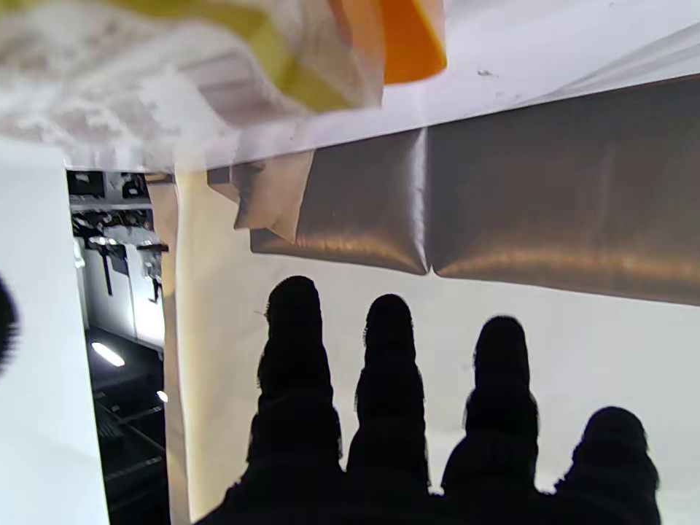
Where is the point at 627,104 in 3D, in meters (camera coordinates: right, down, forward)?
(0.243, -0.138, 0.329)

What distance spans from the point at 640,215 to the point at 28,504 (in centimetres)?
148.9

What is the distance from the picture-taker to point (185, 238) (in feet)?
3.080

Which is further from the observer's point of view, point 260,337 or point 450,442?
point 260,337

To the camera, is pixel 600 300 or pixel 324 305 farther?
pixel 324 305

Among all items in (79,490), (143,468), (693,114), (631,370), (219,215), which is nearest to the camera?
(693,114)

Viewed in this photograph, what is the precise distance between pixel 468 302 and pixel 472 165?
6.14 inches

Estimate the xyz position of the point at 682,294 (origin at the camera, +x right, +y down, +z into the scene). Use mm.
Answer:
(280, 27, 311)

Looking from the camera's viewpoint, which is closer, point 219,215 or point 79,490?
point 219,215

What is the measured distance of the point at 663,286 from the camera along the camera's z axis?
0.319 metres

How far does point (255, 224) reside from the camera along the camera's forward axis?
0.739 meters

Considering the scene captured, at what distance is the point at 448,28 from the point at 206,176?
730mm

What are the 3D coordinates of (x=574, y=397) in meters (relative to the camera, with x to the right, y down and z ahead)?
(0.225, 0.134, 0.376)

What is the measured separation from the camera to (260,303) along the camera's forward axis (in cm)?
74.1

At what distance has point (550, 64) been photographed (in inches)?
10.81

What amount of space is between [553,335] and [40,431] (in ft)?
4.221

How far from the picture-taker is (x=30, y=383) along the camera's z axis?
1.062m

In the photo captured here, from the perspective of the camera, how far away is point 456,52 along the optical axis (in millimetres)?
259

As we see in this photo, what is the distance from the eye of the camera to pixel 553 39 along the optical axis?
9.22 inches

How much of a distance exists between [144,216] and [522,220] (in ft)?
9.497

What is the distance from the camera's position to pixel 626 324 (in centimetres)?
34.2

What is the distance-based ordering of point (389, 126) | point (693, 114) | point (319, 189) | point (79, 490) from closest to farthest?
point (693, 114) < point (389, 126) < point (319, 189) < point (79, 490)

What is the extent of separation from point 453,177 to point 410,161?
68mm
